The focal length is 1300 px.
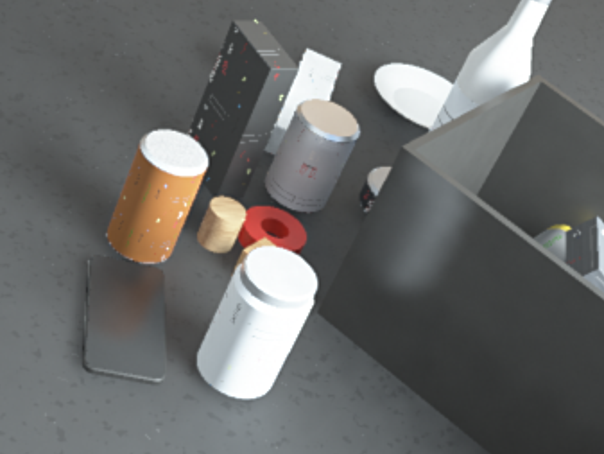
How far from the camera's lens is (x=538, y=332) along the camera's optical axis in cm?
118.4

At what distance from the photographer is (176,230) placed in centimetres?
127.9

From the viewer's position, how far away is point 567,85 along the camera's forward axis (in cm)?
196.5

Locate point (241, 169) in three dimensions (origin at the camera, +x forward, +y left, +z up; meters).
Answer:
(1.400, 0.064, 0.061)

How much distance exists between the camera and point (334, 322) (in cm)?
132.2

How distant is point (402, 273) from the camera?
125.2 cm

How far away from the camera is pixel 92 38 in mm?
1570

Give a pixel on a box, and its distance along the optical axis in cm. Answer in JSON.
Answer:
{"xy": [241, 106], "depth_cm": 136.1}

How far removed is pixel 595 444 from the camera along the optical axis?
1.19 meters

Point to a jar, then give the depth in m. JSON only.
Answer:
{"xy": [257, 322], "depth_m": 1.135}

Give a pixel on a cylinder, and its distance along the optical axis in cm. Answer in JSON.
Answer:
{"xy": [221, 225], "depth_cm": 132.6}

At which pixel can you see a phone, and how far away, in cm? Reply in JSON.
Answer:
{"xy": [124, 320], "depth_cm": 121.1}

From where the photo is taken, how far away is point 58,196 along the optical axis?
1.32 m

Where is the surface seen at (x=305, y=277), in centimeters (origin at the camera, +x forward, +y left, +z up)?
(115.3, -0.3, -4.4)
